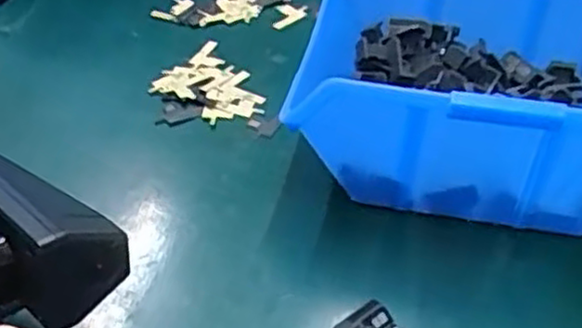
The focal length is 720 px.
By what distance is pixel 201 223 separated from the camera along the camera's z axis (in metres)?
0.298

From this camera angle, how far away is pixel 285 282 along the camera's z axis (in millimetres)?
273

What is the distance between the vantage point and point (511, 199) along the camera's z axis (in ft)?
0.917

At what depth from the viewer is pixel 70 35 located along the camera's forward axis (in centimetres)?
40.7

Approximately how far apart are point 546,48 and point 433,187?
0.116m

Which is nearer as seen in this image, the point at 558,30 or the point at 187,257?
the point at 187,257

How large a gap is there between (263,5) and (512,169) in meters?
0.200

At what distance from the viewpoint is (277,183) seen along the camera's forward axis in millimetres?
312

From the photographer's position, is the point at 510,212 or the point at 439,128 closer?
the point at 439,128

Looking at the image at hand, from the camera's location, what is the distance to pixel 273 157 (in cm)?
32.5

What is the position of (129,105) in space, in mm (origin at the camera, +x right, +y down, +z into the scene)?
(-78, -28, 354)

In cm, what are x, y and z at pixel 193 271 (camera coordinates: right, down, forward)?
(-3.8, 4.2, 27.8)

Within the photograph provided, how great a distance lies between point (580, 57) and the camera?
0.353 m

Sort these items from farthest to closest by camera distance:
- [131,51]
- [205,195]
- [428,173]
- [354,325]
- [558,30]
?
[131,51], [558,30], [205,195], [428,173], [354,325]

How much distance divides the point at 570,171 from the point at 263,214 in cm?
11.9

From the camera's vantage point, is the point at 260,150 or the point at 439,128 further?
the point at 260,150

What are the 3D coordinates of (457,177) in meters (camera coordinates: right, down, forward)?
(0.063, 0.006, 0.277)

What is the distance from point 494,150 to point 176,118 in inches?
6.01

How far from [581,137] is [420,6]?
13.3 centimetres

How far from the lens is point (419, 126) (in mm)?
262

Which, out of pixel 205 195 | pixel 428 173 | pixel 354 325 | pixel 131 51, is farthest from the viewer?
pixel 131 51

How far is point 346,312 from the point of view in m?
0.259

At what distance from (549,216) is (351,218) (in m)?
0.077
